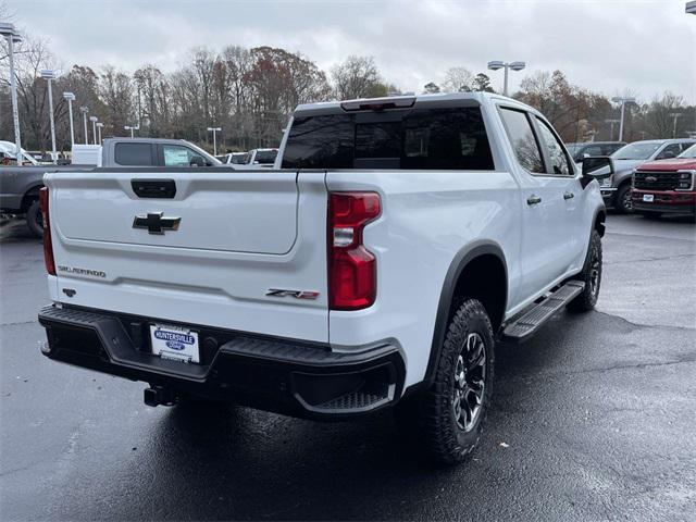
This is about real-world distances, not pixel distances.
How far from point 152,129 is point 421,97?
7696cm

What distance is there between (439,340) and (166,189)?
1.49 meters

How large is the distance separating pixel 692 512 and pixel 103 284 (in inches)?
122

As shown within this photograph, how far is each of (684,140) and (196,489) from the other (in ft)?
56.6

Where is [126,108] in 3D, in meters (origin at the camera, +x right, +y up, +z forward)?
(-29.66, 20.48, 78.25)

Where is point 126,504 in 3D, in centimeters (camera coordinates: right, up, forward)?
(-109, -120, 288)

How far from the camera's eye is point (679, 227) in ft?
43.2

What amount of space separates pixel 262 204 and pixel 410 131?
2.22 meters

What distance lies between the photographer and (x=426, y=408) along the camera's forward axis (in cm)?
291

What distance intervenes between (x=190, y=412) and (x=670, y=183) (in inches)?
501

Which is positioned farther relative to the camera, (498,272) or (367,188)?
(498,272)

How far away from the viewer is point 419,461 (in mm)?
3137

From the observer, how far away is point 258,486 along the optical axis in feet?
9.88

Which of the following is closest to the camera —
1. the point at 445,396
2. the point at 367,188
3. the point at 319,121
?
the point at 367,188

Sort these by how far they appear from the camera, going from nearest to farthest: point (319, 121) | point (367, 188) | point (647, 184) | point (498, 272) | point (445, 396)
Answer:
point (367, 188), point (445, 396), point (498, 272), point (319, 121), point (647, 184)

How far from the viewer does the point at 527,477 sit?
3.05 meters

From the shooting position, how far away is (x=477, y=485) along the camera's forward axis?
2.99m

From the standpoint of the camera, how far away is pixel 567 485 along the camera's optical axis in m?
2.98

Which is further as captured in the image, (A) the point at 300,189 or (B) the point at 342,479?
(B) the point at 342,479

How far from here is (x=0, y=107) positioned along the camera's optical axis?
4200cm

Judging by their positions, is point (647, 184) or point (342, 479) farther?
point (647, 184)

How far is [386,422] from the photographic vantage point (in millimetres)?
3744

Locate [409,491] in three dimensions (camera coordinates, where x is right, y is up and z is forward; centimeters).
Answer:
(31, -116, 295)
